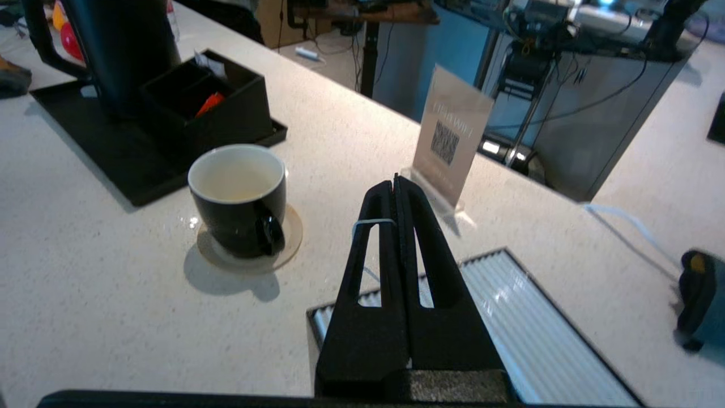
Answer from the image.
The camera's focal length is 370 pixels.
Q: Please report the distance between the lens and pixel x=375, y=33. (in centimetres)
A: 150.2
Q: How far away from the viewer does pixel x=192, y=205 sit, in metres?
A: 0.455
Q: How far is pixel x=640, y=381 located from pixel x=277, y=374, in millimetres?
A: 333
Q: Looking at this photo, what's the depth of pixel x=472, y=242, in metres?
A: 0.441
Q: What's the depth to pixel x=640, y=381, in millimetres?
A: 333
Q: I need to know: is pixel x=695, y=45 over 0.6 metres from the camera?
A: yes
